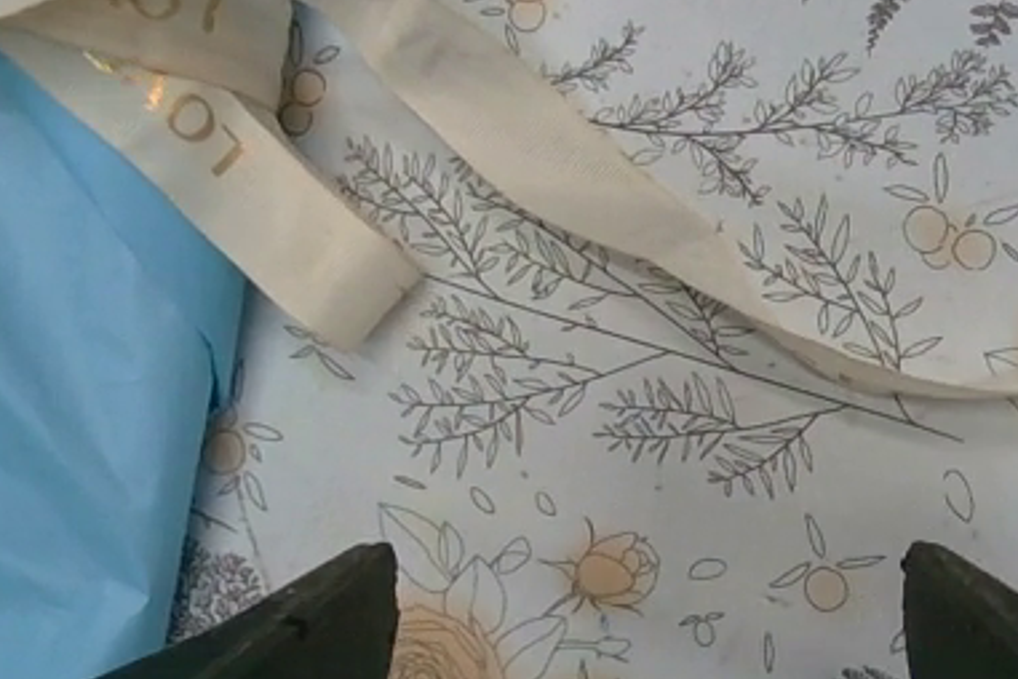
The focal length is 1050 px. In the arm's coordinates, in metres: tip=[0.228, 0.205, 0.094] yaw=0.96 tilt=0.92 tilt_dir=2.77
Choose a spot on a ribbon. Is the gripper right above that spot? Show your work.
Ribbon: at (148, 33)
Where the gripper would land: (758, 528)
Error right in the image ≈ -0.112 m
Error up in the image ≈ 0.099 m
Image right, in the arm's axes = (cos(yaw), sin(yaw)) = (cos(0.96), sin(0.96)) = (0.574, 0.819)
Image up, in the arm's axes = (-sin(yaw), cos(yaw)) = (-0.819, 0.574)
Move = error right × image right + error up × image up = -0.112 × (0.574, 0.819) + 0.099 × (-0.819, 0.574) = (-0.145, -0.035) m
Target = tip + move = (0.228, 0.205) + (-0.145, -0.035) = (0.083, 0.170) m
Length of the move = √((-0.145)² + (-0.035)²) = 0.149 m
Lined up (within 0.02 m)? 0.149 ≥ 0.02, so no
